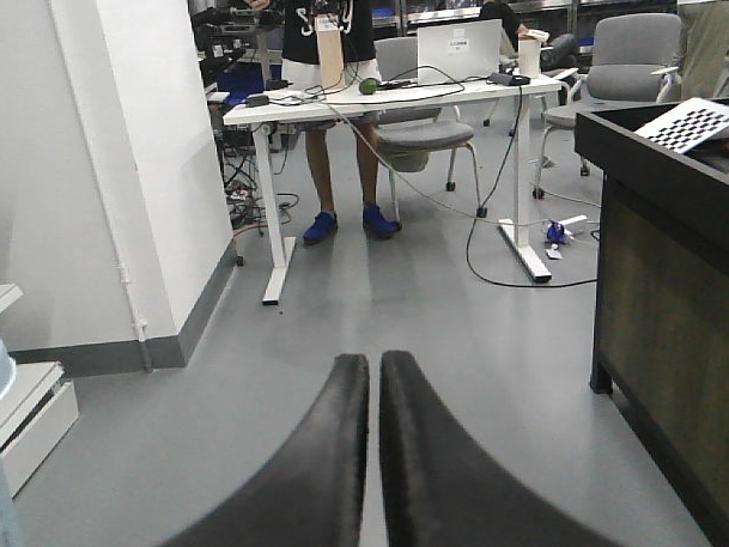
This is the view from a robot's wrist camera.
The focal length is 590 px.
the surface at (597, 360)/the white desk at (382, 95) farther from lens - the white desk at (382, 95)
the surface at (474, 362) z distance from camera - 1.86 m
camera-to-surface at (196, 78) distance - 2.44 m
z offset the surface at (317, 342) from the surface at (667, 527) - 0.87 m
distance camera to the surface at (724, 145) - 1.23 m
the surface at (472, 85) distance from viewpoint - 2.18 m
